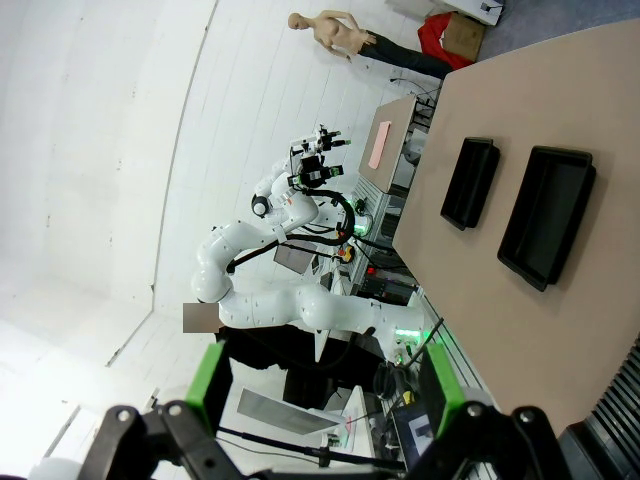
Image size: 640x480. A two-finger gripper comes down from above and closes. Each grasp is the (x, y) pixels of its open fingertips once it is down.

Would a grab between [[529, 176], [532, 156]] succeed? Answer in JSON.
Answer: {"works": false, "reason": "misses"}

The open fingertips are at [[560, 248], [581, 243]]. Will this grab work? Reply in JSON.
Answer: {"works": false, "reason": "off_balance"}

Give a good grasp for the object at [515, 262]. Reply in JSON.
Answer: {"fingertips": [[569, 170], [571, 147]]}

